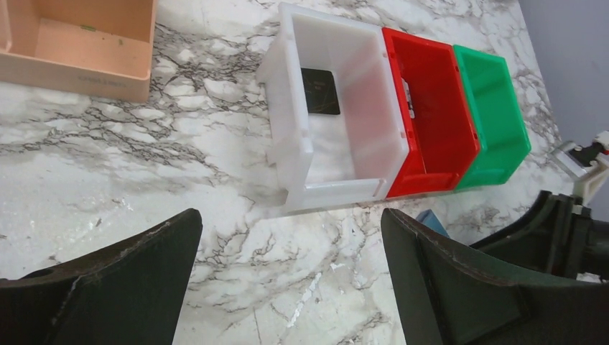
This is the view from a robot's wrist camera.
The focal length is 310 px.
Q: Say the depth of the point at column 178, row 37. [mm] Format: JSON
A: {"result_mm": 304}
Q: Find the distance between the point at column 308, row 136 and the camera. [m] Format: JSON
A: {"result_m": 0.255}
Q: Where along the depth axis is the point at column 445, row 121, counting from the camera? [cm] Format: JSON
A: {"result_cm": 39.6}
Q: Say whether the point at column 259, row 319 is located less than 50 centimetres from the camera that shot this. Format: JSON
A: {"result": true}
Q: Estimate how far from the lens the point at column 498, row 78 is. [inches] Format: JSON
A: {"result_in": 17.6}
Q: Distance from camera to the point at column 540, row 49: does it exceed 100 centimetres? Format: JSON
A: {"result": false}
